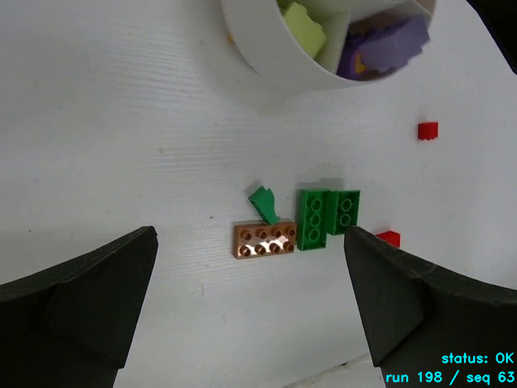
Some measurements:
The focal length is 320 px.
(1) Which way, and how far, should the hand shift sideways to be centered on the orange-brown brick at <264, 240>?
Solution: Something like 1.0 centimeters right.
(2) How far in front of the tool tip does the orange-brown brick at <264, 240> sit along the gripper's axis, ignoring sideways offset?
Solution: Approximately 8.0 centimeters.
